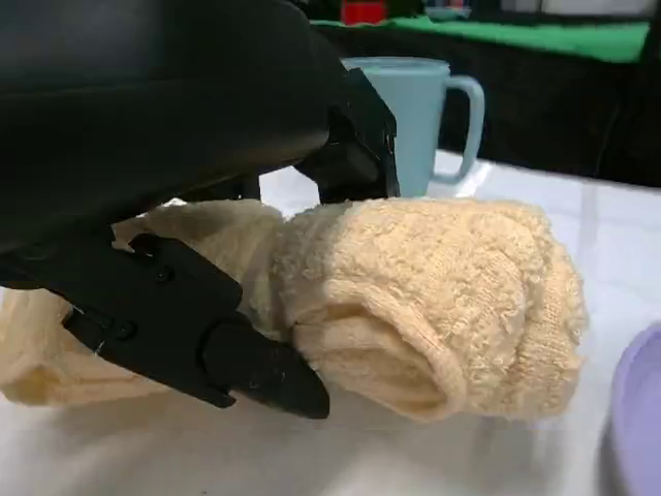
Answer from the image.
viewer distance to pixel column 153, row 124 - 59 mm.
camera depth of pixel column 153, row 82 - 58 mm.
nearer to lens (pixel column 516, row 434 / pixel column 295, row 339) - Pixel column 295, row 339.
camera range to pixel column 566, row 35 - 672 mm.
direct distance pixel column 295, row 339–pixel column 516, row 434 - 87 mm.
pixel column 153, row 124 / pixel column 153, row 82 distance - 6 mm.
